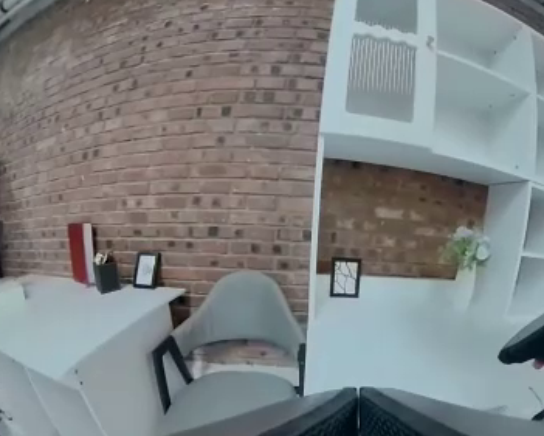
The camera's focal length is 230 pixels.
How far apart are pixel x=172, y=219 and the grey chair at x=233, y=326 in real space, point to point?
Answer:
495 mm
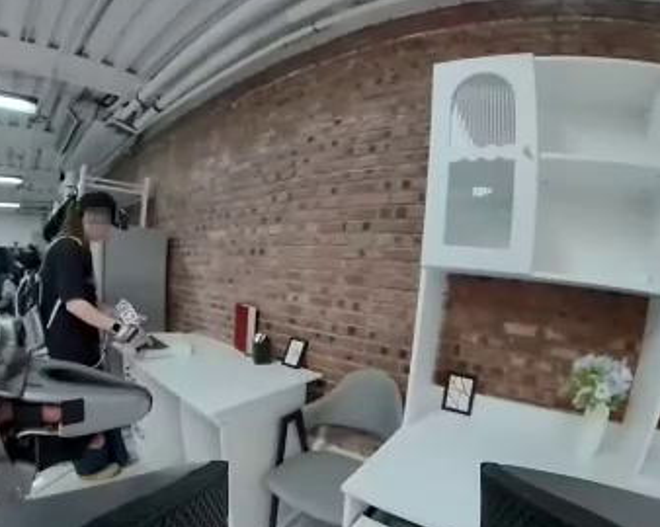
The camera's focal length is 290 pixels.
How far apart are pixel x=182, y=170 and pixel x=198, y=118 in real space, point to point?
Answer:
427 mm
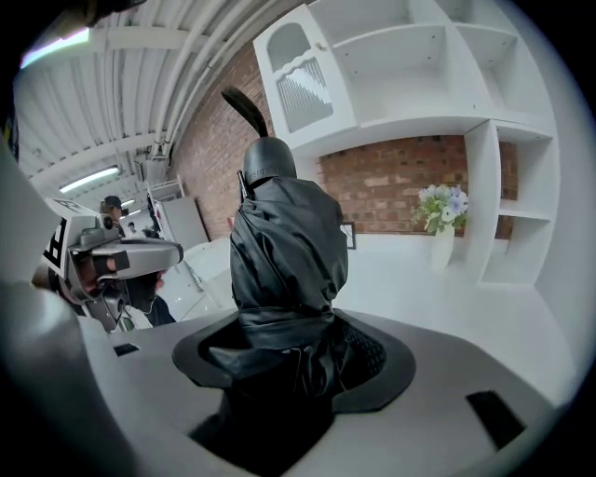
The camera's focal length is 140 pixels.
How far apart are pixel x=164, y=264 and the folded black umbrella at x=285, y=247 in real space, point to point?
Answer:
167 mm
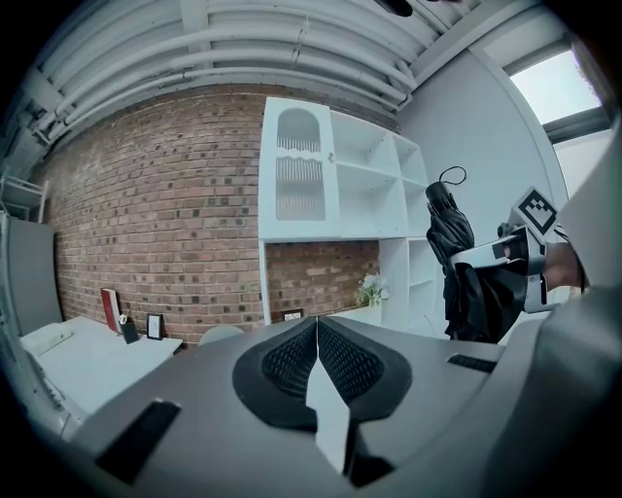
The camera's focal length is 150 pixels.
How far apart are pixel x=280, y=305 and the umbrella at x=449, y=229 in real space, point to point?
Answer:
811 mm
